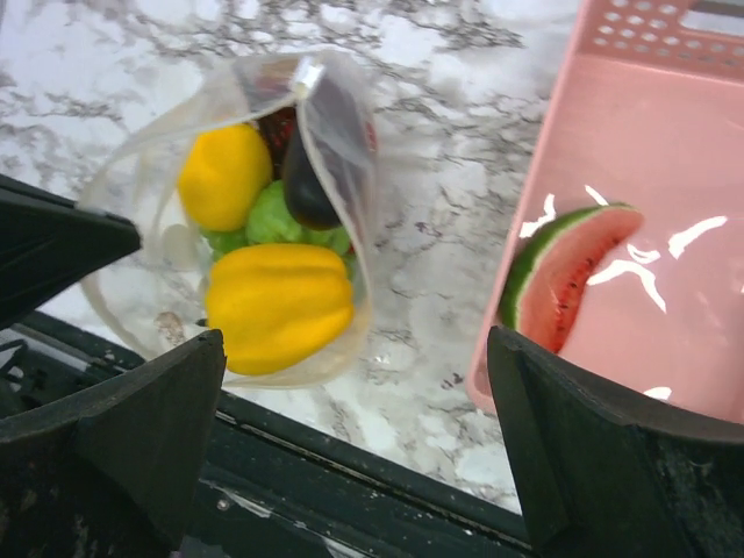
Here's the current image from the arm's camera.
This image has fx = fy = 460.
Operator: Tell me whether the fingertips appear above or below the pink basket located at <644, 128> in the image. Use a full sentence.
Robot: In the image, the fingertips are below the pink basket located at <644, 128>.
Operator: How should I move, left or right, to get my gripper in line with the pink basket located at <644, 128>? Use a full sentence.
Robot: Compared with the jaws, the pink basket located at <644, 128> is off to the right.
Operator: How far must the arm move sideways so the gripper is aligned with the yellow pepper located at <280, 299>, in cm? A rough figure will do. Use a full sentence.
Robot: In the left-right direction, the yellow pepper located at <280, 299> is displaced from the claw by 5 cm to the left.
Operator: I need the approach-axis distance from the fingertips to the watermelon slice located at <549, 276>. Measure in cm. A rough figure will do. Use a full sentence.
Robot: Measured along the approach axis, the fingertips are short of the watermelon slice located at <549, 276> by 14 cm.
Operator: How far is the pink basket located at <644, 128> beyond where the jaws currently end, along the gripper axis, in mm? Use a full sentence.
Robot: The gripper's remaining advance to be level with the pink basket located at <644, 128> is 238 mm.
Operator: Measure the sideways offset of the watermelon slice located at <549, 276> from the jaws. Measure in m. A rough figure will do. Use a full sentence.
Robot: I need to move sideways to line up with the watermelon slice located at <549, 276>, and the move is 0.14 m to the right.
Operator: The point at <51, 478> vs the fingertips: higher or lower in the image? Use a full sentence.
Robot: The point at <51, 478> is lower in the image.
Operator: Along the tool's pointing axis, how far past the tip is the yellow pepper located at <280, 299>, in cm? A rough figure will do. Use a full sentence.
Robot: For the fingertips to be even with the yellow pepper located at <280, 299>, the arm must advance 8 cm.
